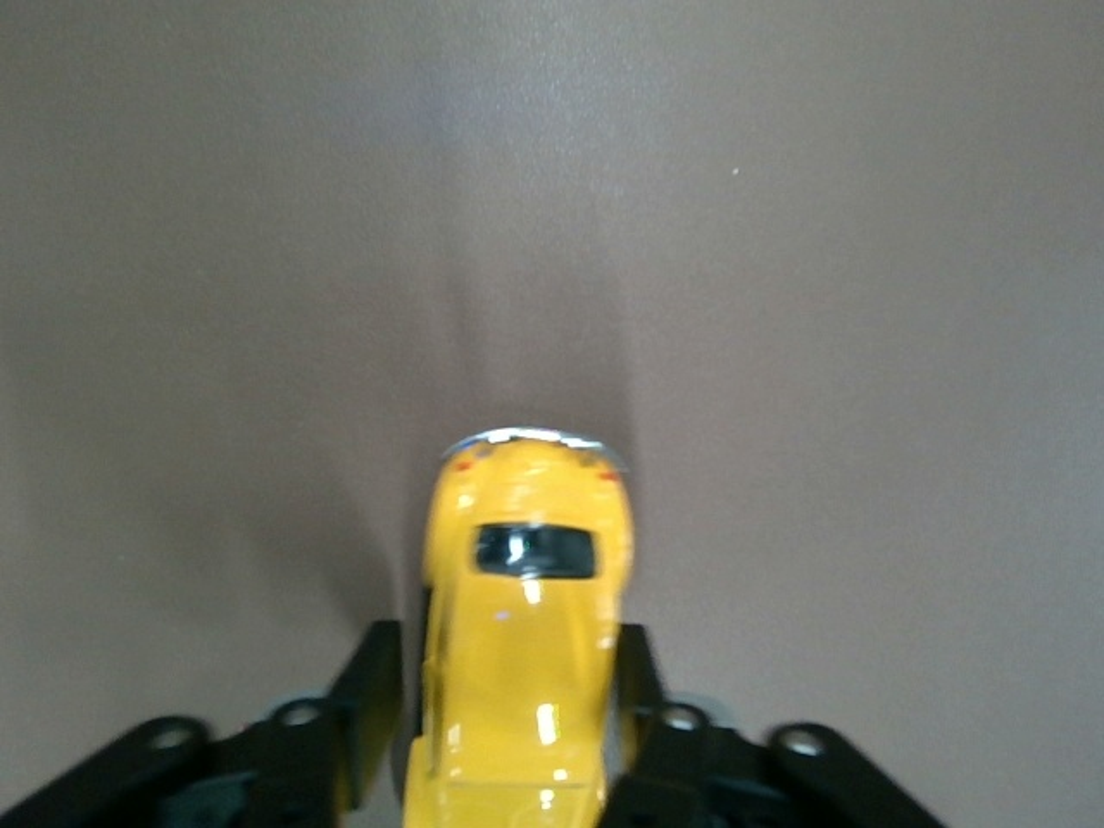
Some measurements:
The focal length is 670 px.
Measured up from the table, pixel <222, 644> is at 0.0 in.
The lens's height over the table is 6.3 in.
